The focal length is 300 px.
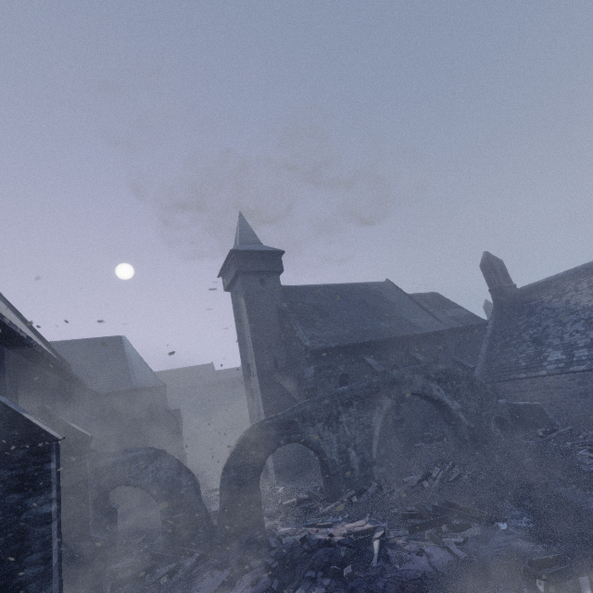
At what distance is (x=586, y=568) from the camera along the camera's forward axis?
19.7 ft

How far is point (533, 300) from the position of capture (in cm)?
2239

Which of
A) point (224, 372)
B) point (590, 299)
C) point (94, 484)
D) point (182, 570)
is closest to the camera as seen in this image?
point (182, 570)

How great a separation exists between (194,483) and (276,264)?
49.4ft

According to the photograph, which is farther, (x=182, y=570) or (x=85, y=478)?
(x=182, y=570)

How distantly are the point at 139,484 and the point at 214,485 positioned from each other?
10365 mm

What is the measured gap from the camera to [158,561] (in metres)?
10.4

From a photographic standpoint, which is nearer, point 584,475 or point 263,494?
point 584,475

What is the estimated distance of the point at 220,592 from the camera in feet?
26.6

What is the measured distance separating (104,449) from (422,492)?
1727 cm

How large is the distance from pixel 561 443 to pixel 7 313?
24012 mm

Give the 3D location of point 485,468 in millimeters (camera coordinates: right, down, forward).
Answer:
(7890, 7192, 12406)

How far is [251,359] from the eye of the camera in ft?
65.7

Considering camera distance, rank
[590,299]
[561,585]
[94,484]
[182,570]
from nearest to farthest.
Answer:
1. [561,585]
2. [182,570]
3. [94,484]
4. [590,299]

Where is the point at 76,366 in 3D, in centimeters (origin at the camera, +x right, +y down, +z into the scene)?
(-1579, 502, 2128)

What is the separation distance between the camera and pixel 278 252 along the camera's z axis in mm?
23109

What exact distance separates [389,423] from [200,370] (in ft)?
142

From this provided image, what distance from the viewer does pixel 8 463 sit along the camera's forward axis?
5.02 metres

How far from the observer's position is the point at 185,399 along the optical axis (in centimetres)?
3878

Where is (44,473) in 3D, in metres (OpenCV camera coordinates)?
(-4.37, 3.09, 5.16)

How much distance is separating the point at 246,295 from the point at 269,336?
337 cm

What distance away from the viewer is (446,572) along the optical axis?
7.10 metres
